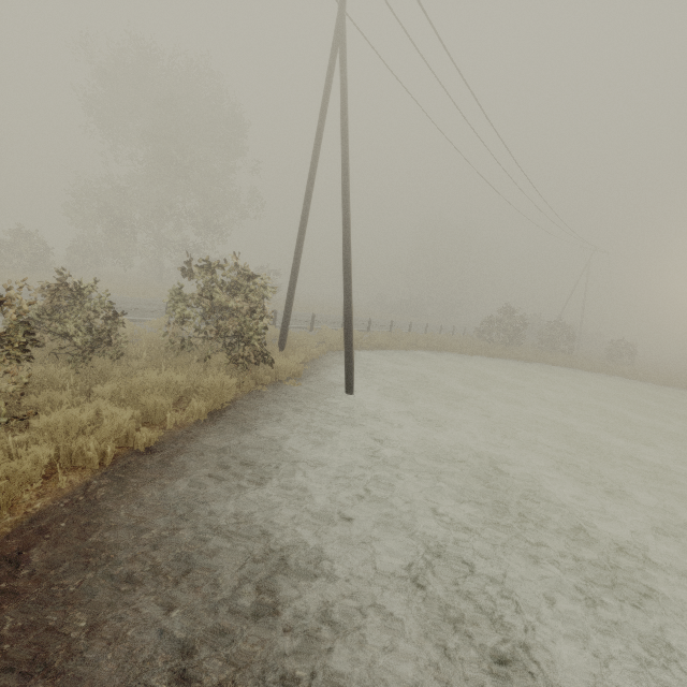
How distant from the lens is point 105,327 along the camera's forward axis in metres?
7.61

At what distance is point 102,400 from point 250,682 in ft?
15.6

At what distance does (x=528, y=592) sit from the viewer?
3.95 m

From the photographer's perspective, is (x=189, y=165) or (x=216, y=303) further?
(x=189, y=165)

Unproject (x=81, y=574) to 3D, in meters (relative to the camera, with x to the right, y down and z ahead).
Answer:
(-2.35, 2.08, 3.08)

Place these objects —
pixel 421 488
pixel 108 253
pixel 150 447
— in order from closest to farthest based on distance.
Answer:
pixel 150 447
pixel 421 488
pixel 108 253

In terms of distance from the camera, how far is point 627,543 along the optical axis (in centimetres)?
529

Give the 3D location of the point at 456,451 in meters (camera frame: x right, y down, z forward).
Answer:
(2.46, 2.34, 7.46)

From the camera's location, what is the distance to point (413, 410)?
963cm

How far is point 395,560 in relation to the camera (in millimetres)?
4008

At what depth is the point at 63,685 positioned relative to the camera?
2.31 meters

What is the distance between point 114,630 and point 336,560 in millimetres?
2070

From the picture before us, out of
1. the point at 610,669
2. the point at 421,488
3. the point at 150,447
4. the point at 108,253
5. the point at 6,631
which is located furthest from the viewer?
the point at 108,253

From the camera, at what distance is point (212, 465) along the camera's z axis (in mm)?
5141

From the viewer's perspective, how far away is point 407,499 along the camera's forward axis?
17.4ft

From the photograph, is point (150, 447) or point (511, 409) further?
point (511, 409)

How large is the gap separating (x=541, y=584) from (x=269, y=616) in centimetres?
323

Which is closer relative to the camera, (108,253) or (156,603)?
(156,603)

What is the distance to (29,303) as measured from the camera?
4488mm

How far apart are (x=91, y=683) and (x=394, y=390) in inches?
378

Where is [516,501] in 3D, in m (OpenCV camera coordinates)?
(2.97, 2.71, 5.88)

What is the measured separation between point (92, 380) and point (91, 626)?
203 inches

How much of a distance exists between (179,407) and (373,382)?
6451mm
